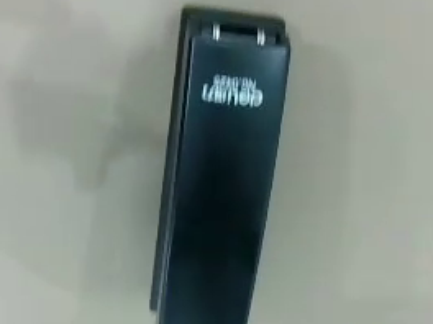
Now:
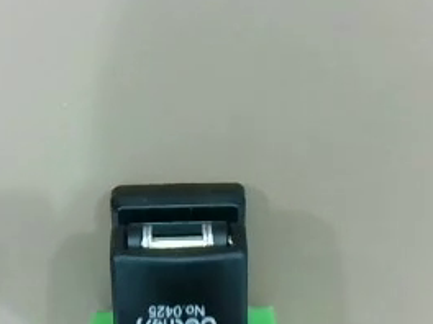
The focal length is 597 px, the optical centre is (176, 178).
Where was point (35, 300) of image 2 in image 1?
[101, 109]
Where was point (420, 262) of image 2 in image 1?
[420, 104]
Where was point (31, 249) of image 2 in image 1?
[105, 61]
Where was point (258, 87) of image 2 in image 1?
out of view
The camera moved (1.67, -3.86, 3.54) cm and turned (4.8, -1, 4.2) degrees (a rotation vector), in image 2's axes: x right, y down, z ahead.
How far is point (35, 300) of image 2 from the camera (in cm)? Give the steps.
Match in image 1: (101, 109)
Lens distortion: too large to triangulate
Depth by eye ≈ 16.0 cm
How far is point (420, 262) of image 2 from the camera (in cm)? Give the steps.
Match in image 1: (420, 104)
Lens distortion: too large to triangulate
Depth by eye ≈ 15.4 cm
